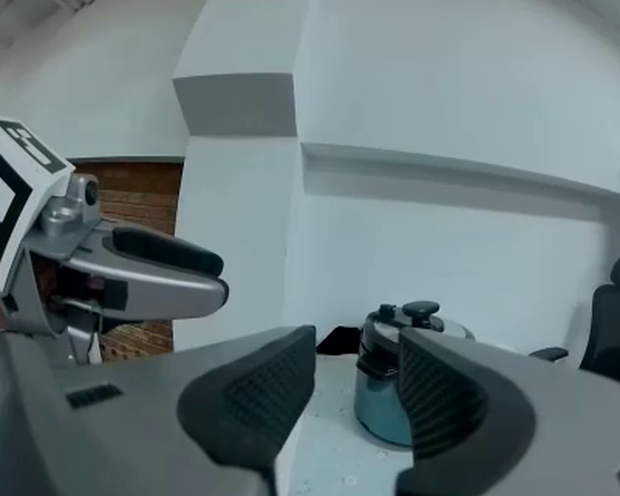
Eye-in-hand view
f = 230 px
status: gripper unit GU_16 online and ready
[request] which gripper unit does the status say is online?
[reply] gripper unit GU_16
[request] Which one's nearer, the point at (x=560, y=167) or the point at (x=181, y=251)?
[reply] point at (x=181, y=251)
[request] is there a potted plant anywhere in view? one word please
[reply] no
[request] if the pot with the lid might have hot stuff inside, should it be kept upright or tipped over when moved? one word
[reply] upright
[request] Where along the depth axis is the point at (x=204, y=197), counting from the camera? (in cm)
[reply] 74.2
[request] What's the camera's distance to the point at (x=348, y=189)? (in cm)
[reply] 86.2
[request] What's the camera depth reading for the cooker at (x=379, y=408)? (in cm)
[reply] 39.5
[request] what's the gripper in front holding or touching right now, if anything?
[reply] it doesn't look like it's holding anything, its jaws are open.
